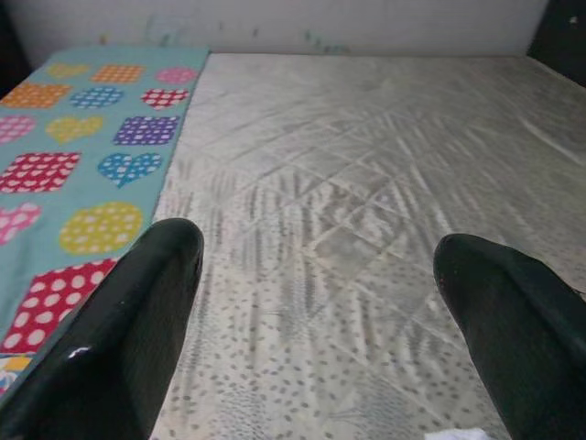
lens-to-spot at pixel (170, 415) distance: 16 inches.
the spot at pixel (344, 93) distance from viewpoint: 43 inches.
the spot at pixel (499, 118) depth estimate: 40 inches.
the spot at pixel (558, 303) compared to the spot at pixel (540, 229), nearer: The spot at pixel (558, 303).
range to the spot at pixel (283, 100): 40 inches.
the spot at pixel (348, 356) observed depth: 18 inches.
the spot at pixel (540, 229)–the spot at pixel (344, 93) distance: 26 inches.
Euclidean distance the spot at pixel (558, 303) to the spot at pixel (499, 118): 44 inches.
